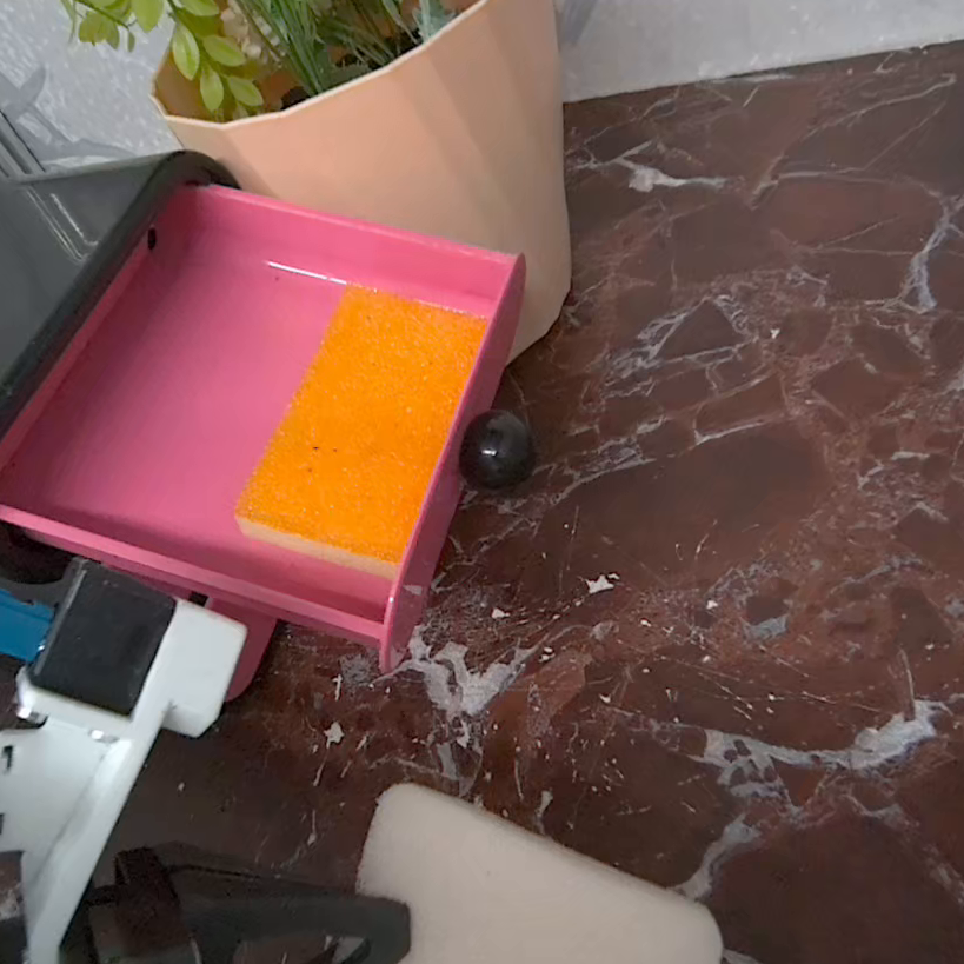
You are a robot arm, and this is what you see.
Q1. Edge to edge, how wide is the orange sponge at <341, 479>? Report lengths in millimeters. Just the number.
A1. 64

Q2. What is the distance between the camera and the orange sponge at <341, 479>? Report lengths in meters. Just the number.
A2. 0.298

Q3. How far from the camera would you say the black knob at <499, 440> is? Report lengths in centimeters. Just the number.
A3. 29.4

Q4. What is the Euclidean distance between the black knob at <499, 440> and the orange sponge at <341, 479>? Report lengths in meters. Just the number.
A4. 0.060

